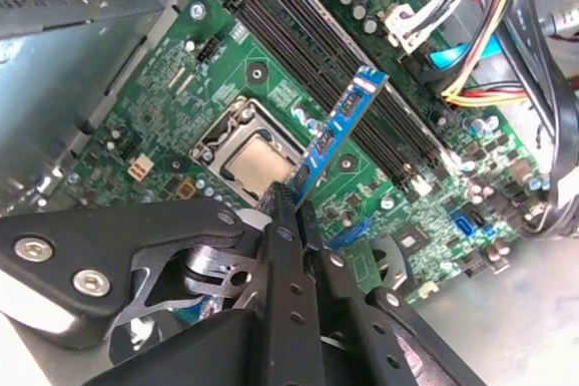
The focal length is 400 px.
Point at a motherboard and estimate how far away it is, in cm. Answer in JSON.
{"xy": [216, 114], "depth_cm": 23.0}
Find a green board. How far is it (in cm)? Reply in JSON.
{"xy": [172, 99], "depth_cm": 22.8}
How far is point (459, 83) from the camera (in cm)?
18.0
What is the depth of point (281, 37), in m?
0.204
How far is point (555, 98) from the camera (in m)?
0.159
